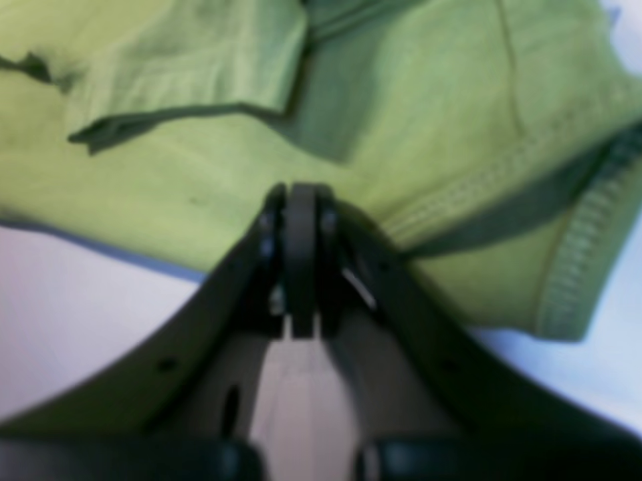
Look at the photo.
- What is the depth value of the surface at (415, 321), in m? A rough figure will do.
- I'd estimate 0.07m.
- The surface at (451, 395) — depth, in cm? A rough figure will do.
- Maybe 5cm.
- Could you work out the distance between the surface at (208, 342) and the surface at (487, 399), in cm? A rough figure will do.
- Best guess: 4cm.
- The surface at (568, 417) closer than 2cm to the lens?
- No
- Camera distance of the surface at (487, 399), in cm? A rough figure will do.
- I'd say 5cm.
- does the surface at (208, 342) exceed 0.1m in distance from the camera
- No
